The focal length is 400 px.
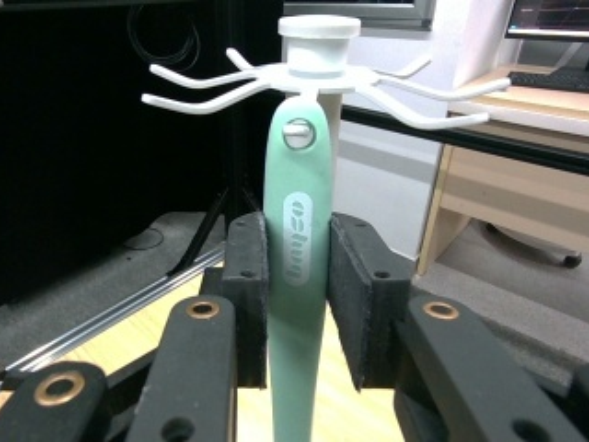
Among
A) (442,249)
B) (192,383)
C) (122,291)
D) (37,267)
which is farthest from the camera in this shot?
(442,249)

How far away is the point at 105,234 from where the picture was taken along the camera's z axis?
1546mm

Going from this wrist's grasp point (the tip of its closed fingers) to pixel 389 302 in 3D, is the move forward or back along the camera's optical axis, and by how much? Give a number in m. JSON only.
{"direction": "back", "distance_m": 0.038}

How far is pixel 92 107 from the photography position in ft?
4.306

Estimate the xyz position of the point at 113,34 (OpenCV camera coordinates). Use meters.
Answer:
(-0.604, -0.623, 1.281)

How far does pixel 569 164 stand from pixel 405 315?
1043 millimetres

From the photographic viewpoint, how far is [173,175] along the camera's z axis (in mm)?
1723

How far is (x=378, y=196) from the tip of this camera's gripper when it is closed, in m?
1.561

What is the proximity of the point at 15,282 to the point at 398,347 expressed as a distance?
5.199ft

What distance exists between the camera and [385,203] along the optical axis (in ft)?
5.346

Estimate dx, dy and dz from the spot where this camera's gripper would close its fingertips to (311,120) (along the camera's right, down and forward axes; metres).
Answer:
(0.004, -0.029, -0.023)

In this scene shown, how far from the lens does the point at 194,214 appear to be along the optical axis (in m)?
2.041

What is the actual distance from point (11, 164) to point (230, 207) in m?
0.835

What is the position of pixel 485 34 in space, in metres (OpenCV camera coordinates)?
(0.634, -0.626, 1.385)

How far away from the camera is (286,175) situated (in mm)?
93

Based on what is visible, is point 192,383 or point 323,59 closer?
point 192,383

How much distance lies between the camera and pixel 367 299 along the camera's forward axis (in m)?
0.075

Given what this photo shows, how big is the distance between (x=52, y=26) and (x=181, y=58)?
0.433 meters

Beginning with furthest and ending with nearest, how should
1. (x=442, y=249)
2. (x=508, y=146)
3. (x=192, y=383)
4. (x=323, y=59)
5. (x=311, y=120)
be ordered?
(x=442, y=249)
(x=508, y=146)
(x=323, y=59)
(x=311, y=120)
(x=192, y=383)

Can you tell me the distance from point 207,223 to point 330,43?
1581mm

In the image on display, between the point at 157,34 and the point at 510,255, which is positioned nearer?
the point at 157,34

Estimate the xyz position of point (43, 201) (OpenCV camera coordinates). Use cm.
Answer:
(-85.0, -6.5, 128.5)

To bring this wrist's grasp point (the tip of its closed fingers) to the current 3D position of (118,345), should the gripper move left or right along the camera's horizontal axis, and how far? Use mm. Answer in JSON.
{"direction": "left", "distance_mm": 250}

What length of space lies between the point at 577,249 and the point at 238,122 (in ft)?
4.003

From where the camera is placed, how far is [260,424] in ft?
1.510

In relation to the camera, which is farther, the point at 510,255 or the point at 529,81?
the point at 510,255

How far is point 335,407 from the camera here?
0.485 meters
